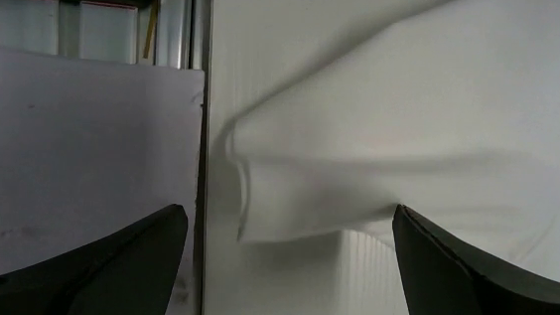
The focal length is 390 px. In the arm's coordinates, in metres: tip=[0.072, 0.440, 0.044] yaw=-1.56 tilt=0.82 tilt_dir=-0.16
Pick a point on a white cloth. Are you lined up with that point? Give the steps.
White cloth: at (476, 115)
Where the gripper would land, going straight down: (281, 204)
Offset right in the picture ≈ 0.093 m
Offset up in the picture ≈ 0.041 m
Picture right, in the arm's axes = (cos(yaw), sin(yaw)) = (cos(-1.56), sin(-1.56)) = (0.011, -1.000)
Picture up, in the arm's axes = (-sin(yaw), cos(yaw)) = (1.000, 0.011)
Move = offset right · picture right + offset up · picture up = 0.093 · (0.011, -1.000) + 0.041 · (1.000, 0.011) = (0.042, -0.093) m
Target = tip + move = (0.072, 0.440) + (0.042, -0.093) = (0.114, 0.347) m
Length of the move = √(0.042² + (-0.093)²) = 0.102 m
Lined up (within 0.02 m)? 0.102 ≥ 0.02, so no
